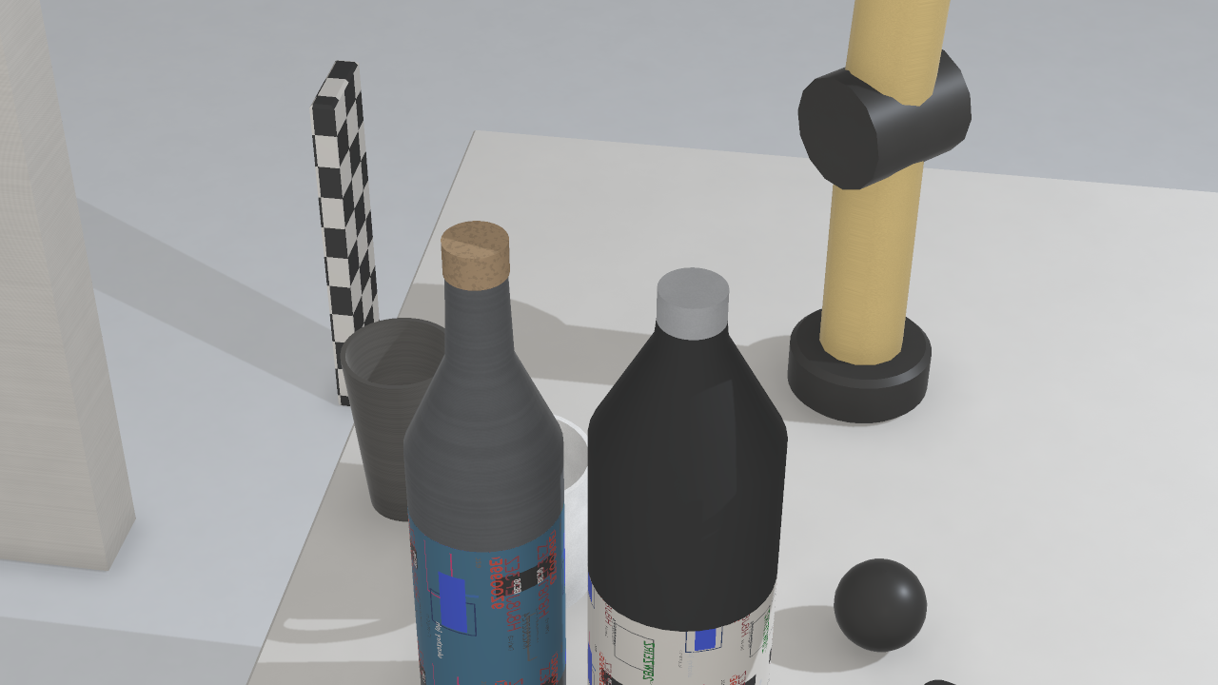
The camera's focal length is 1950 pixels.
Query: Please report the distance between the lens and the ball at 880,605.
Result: roughly 1.043 metres
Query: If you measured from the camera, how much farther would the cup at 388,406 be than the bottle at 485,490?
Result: roughly 0.199 metres
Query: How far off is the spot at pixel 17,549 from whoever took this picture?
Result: roughly 2.357 metres
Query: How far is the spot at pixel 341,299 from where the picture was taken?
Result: roughly 2.509 metres
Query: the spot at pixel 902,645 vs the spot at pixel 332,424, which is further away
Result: the spot at pixel 332,424
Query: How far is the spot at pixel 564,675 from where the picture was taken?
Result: roughly 1.012 metres
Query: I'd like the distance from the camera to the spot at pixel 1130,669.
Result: roughly 1.065 metres
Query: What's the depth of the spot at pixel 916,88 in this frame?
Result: roughly 1.109 metres
